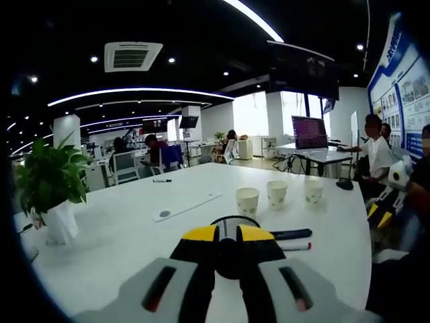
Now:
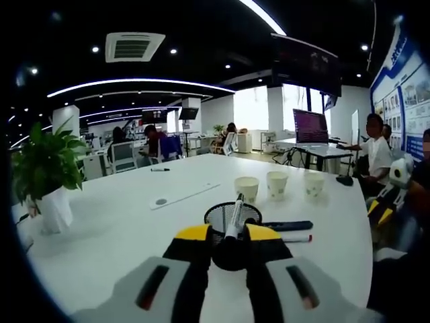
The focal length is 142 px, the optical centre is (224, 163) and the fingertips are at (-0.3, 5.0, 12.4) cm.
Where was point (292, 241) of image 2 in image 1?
[291, 249]
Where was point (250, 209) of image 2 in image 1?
[250, 222]
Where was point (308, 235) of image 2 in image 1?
[307, 243]
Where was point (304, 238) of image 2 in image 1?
[303, 246]
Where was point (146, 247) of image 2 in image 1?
[150, 256]
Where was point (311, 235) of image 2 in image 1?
[310, 242]
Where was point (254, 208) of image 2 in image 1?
[254, 222]
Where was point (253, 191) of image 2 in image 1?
[254, 202]
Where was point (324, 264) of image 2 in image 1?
[323, 269]
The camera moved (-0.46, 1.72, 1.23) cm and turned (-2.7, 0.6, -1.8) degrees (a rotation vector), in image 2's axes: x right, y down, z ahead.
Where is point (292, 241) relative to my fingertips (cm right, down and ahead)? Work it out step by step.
Same point in image 1: (291, 249)
Lens distortion: too large to triangulate
Depth by eye ≈ 24.4 cm
Right of the camera ≈ 14.4 cm
Down from the camera ≈ 16.5 cm
From the fingertips = (right, down, depth) - fingertips = (14.4, 16.5, 24.4) - (-0.3, 5.0, 12.4) = (14.7, 11.5, 12.0) cm
Would the fingertips close on that exact spot? no
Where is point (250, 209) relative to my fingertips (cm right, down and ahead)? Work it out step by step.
Same point in image 1: (250, 222)
Lens distortion: small
With the camera's turn undone = (250, 222) rotated by (2.7, -0.6, 1.8) degrees = (246, 215)
Parallax in y = 215 - 209 = 6 px, too small to triangulate
Depth by eye ≈ 23.0 cm
Right of the camera ≈ 4.4 cm
Down from the camera ≈ 7.8 cm
From the fingertips = (right, down, depth) - fingertips = (4.4, 7.8, 23.0) - (-0.3, 5.0, 12.4) = (4.7, 2.8, 10.6) cm
Would the fingertips close on that exact spot? no
